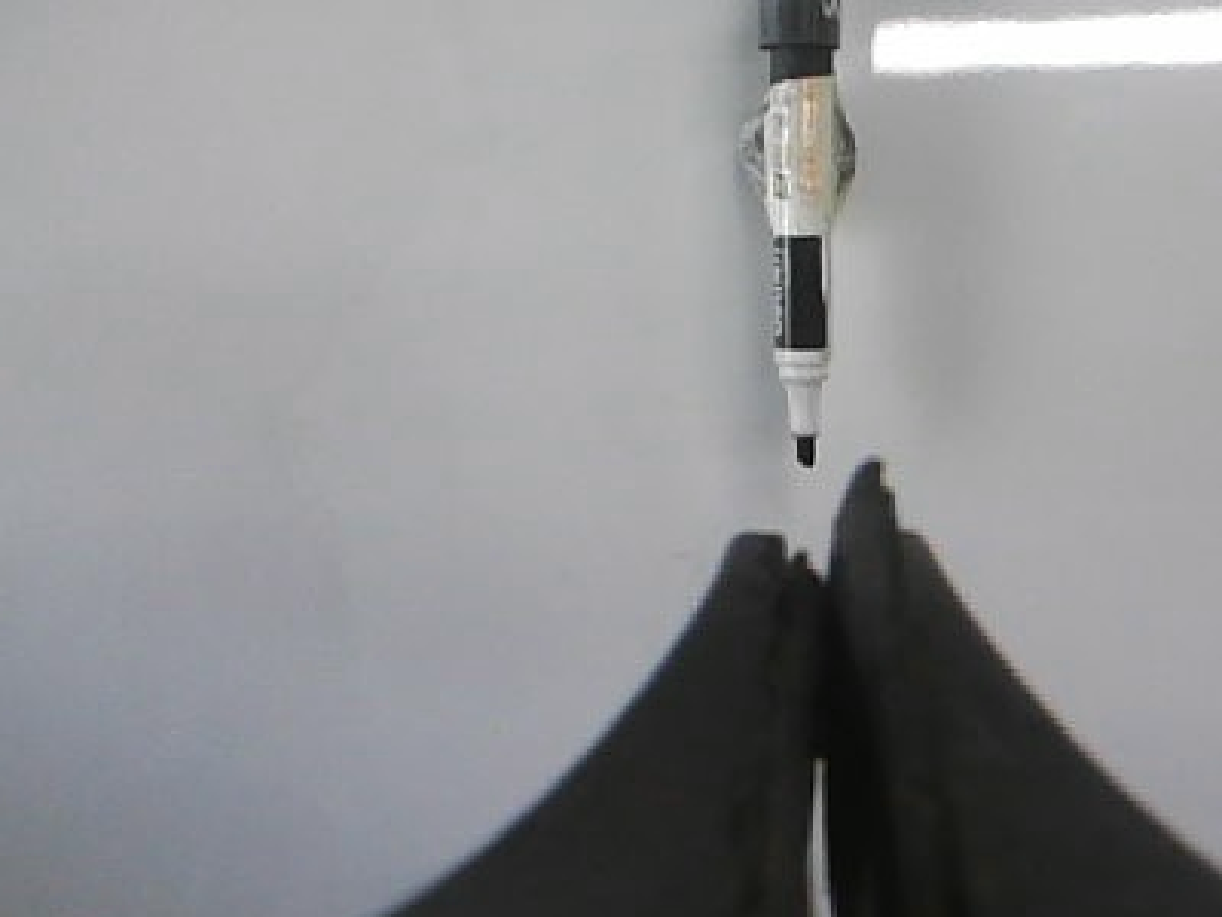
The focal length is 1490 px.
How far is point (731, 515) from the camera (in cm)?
40.0
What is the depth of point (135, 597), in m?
0.395
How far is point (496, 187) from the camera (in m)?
0.390
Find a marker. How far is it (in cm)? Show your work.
Position in the image: (801, 151)
Opposite edges: (756, 184), (847, 184)
Size in the image = 847 - 756 = 91 px
True size ≈ 2.3 cm
Depth = focal length * true size / size in the image = 1490 * 2.3 / 91 = 37.7 cm
